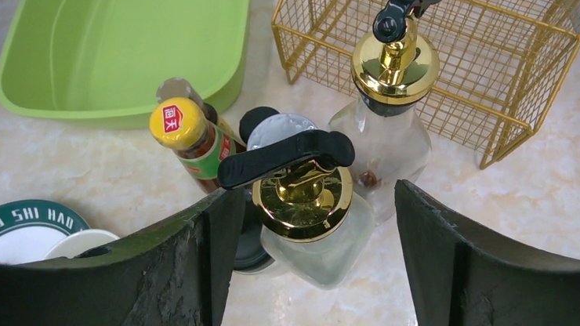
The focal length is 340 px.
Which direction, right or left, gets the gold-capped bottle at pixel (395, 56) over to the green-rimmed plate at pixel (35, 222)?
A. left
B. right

A. left

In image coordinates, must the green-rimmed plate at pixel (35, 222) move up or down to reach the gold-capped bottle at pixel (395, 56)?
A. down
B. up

B. up

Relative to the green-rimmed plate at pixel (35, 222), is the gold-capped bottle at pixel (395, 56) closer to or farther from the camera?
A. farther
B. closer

B. closer

